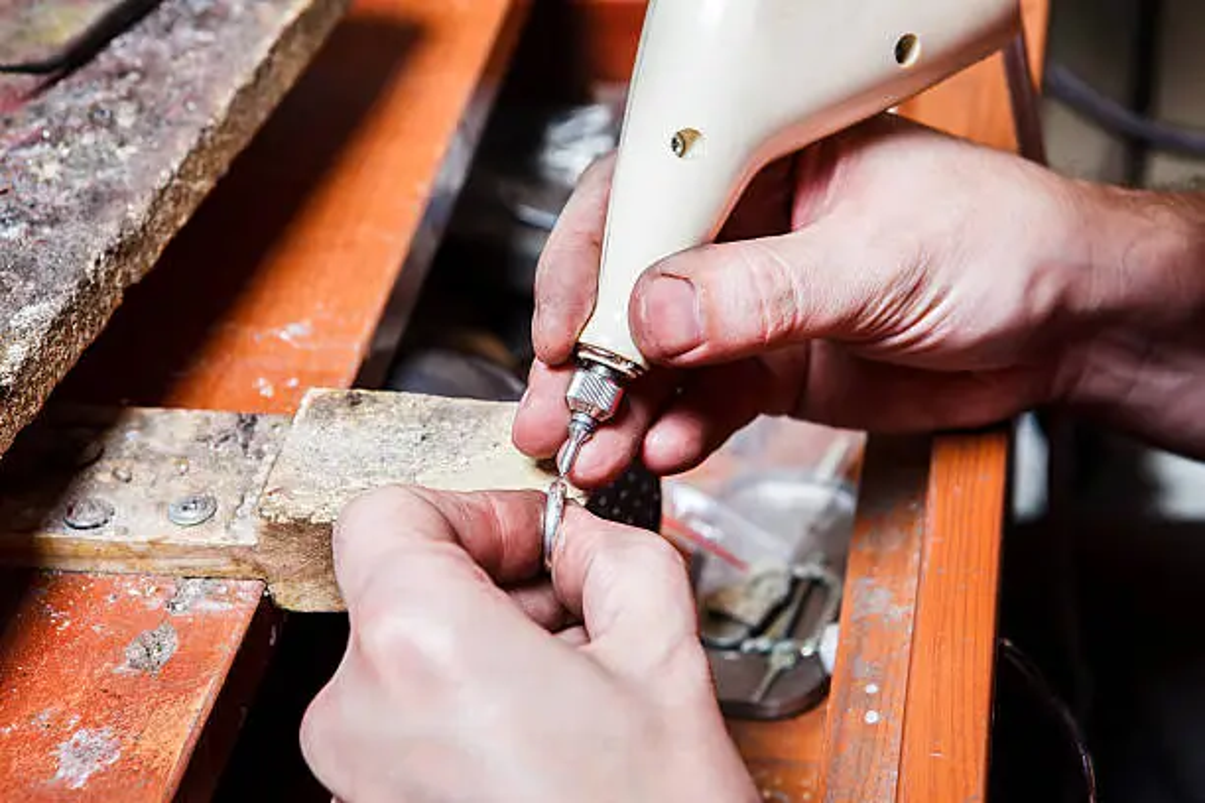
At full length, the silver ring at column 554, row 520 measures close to 1.9 cm.
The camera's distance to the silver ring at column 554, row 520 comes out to 42.5 cm.
